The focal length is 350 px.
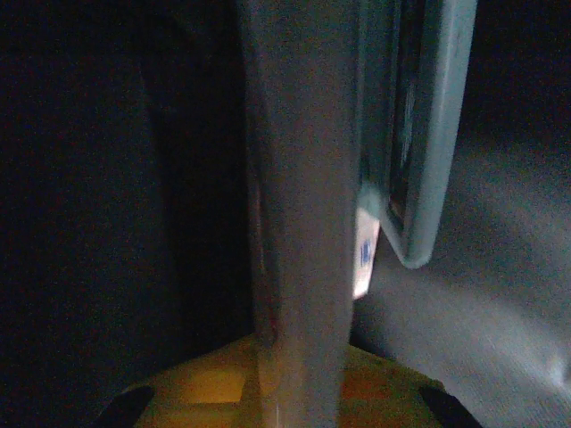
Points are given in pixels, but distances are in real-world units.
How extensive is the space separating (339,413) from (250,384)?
1.8cm

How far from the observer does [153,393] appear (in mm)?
62

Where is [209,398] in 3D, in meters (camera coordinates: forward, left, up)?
(0.073, 0.016, -0.038)

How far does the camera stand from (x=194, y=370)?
0.232 ft

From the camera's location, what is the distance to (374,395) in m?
0.071

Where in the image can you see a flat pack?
(299, 178)

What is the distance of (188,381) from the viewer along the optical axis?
0.068m

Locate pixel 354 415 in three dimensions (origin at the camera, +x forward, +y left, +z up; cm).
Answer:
(5.8, -1.2, -3.3)

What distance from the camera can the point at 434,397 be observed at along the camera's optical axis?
0.060 metres

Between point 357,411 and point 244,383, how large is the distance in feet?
0.073

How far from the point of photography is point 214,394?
0.239 ft

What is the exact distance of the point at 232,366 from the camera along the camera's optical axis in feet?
0.235

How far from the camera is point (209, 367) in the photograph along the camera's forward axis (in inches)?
2.82
